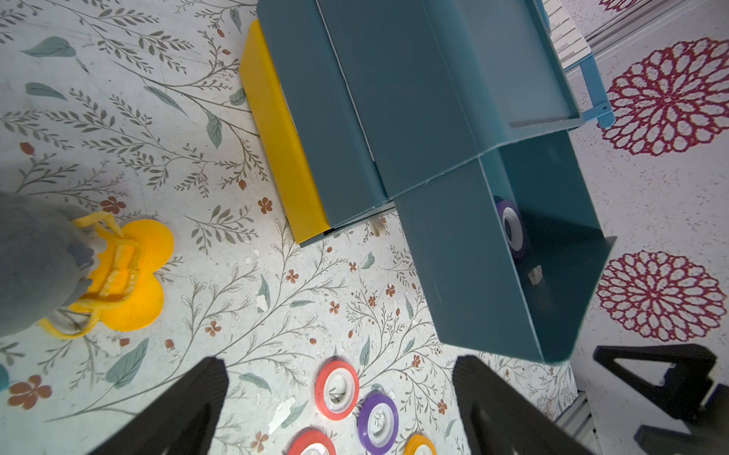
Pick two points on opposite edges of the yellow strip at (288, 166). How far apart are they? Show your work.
Real size: about 19.6 cm
Edge pixels: (246, 42), (313, 236)
Size in the image = sqrt((313 - 246)^2 + (236 - 42)^2) = 205 px
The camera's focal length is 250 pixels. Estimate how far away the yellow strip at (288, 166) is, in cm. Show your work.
Distance = focal length * real size / size in the image = 250 * 19.6 / 205 = 23.9 cm
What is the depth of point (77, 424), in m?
0.172
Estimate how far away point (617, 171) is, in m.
0.592
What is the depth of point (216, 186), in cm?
25.9
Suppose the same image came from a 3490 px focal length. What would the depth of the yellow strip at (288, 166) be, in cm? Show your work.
Distance = focal length * real size / size in the image = 3490 * 19.6 / 205 = 333.7 cm
